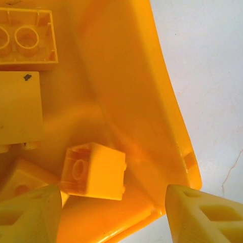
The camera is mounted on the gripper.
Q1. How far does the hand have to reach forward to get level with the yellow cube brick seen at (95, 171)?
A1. 2.9 cm.

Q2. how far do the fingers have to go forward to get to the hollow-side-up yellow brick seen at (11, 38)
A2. 5.4 cm.

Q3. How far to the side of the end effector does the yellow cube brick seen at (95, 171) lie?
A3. Left 1.1 cm.

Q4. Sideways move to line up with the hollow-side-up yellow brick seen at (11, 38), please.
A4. Left 5.9 cm.

